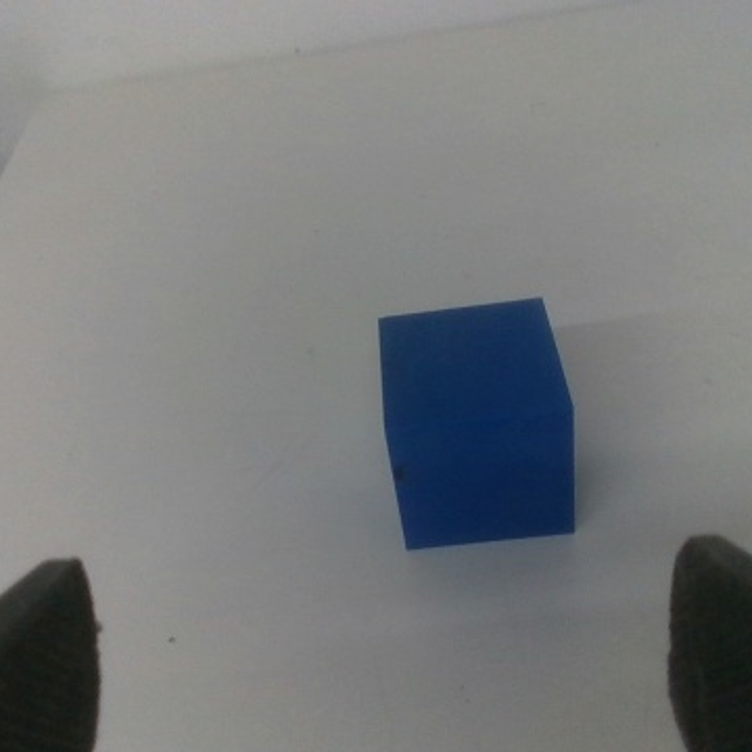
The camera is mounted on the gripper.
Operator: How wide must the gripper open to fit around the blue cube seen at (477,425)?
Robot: about 4.5 centimeters
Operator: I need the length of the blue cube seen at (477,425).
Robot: about 6.6 centimeters
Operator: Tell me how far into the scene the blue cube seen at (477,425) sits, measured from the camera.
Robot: about 23.2 centimeters
